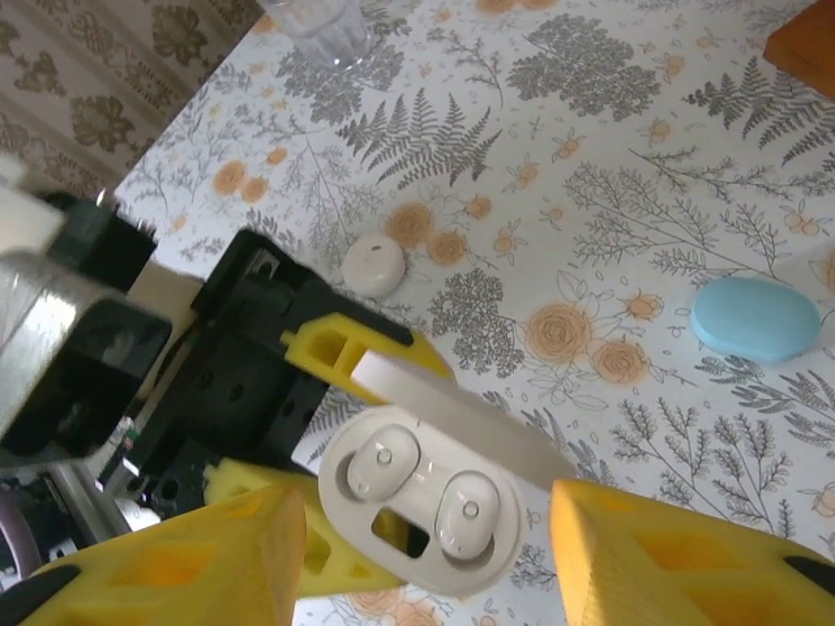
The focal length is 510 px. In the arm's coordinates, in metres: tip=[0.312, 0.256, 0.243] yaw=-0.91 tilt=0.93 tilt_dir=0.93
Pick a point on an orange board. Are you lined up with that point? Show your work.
Orange board: at (809, 39)
Going straight down, the gripper lands at: (482, 517)
Error right in the image ≈ 0.196 m
Error up in the image ≈ 0.285 m
Image right, in the arm's axes = (cos(yaw), sin(yaw)) = (cos(-0.91), sin(-0.91)) = (0.614, -0.790)
Image up, in the arm's axes = (-sin(yaw), cos(yaw)) = (0.790, 0.614)
Move = error right × image right + error up × image up = 0.196 × (0.614, -0.790) + 0.285 × (0.790, 0.614) = (0.345, 0.020) m
Goal = tip + move = (0.312, 0.256) + (0.345, 0.020) = (0.657, 0.276) m
Length of the move = √(0.345² + 0.020²) = 0.346 m
Lined up (within 0.02 m)? 0.346 ≥ 0.02, so no
